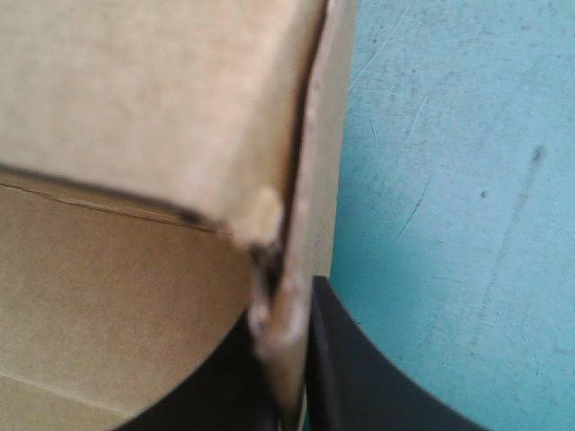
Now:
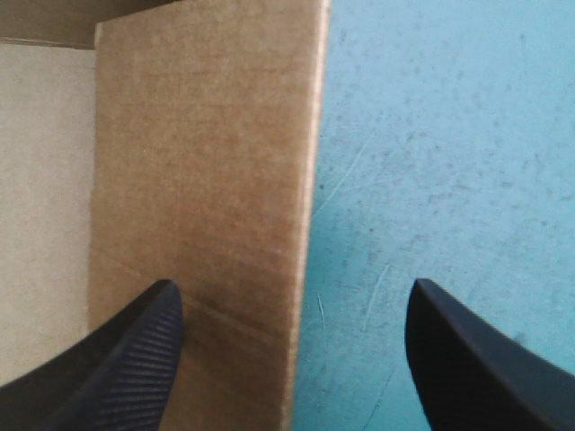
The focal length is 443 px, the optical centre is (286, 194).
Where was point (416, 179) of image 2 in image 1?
[449, 30]
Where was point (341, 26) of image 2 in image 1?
out of view
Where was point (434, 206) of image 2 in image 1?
[464, 50]
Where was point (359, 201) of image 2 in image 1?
[403, 50]
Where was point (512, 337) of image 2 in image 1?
[534, 149]
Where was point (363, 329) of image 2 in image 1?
[407, 146]
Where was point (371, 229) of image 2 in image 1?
[413, 70]
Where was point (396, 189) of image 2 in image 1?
[433, 38]
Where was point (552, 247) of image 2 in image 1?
[567, 75]
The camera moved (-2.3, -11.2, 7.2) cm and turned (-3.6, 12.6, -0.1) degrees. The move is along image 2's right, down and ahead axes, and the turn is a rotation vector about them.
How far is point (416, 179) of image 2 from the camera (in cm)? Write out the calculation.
Same point in image 1: (449, 30)
Lens distortion: small
Corrected for the turn = (449, 30) rotated by (3.6, -12.6, 0.1) degrees = (348, 8)
Parallax in y = 8 - 179 = -171 px
Pixels from centre = 8 - 194 = -186 px
Depth = (focal length * move down - pixels from centre * move ahead) / parallax = (443 * (-11.2) - (-186) * 7.2) / (-171) = (-4961.6 - (-1339.2)) / (-171) = -3622.4 / (-171) = 21.2 cm
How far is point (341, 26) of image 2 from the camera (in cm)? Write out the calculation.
Same point in image 1: out of view, so can't triangulate
Estimated depth ~ 21.0 cm
